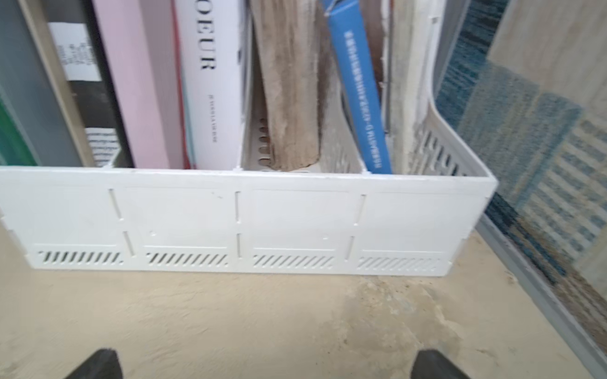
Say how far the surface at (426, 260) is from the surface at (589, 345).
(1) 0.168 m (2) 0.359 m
1
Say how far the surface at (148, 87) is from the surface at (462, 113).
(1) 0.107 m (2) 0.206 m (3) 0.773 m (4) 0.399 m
4
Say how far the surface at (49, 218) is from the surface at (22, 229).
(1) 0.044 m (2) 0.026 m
2
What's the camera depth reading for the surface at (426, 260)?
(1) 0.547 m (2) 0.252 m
2
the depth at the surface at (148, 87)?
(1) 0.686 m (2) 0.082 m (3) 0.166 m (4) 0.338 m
3
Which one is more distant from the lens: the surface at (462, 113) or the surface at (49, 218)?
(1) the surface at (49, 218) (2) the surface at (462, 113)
2
